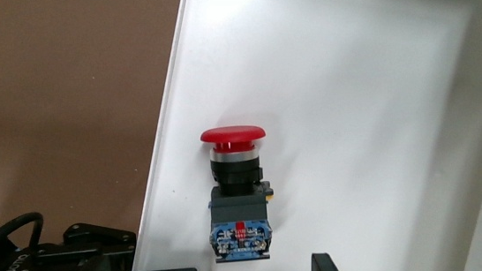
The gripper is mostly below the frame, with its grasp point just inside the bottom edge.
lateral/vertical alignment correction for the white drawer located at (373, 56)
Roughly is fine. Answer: Translate 11 cm to the right and 10 cm up.
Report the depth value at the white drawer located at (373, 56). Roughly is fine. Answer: 23 cm.
